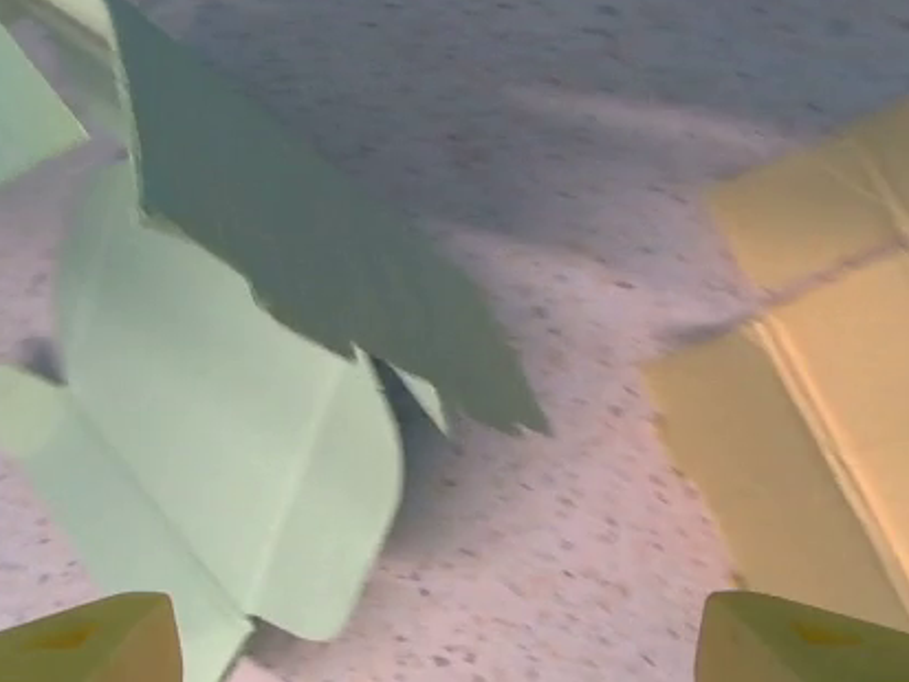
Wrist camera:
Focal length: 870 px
Is the green sheet at (234, 441) leftward or rightward of the gripper? Tell me briefly.
That's left.
how far do the fingers have to go forward to get to the green sheet at (234, 441)
Tell me briefly.
19.1 cm or so.
